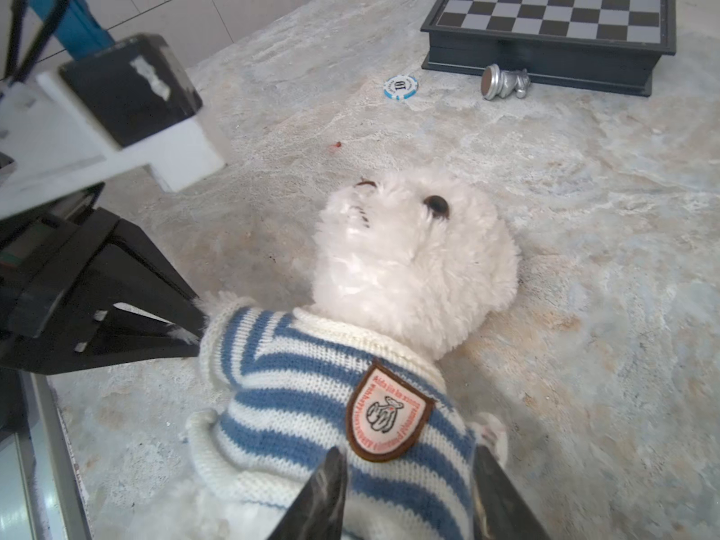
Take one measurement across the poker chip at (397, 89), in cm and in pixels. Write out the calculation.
True size ≈ 4.1 cm
Edges: (386, 95), (416, 80)
Size in pixels = √((416 - 386)² + (95 - 80)²) = 34 px
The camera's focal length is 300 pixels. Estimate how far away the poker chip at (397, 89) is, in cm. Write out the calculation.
Distance = focal length · true size / size in pixels = 300 · 4.1 / 34 = 36.2 cm
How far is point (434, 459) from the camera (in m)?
0.118
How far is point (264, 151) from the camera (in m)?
0.335
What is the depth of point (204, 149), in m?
0.112
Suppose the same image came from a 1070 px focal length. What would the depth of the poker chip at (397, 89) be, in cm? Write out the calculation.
Distance = focal length · true size / size in pixels = 1070 · 4.1 / 34 = 129.0 cm
